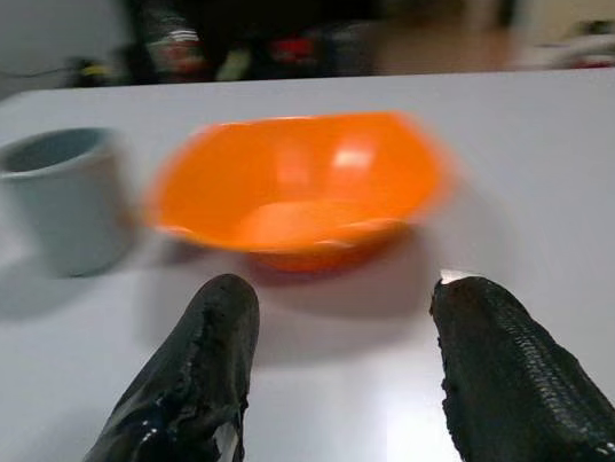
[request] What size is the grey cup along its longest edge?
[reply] 10.3 cm
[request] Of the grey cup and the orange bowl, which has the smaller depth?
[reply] the grey cup
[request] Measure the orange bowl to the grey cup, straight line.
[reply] 17.4 cm
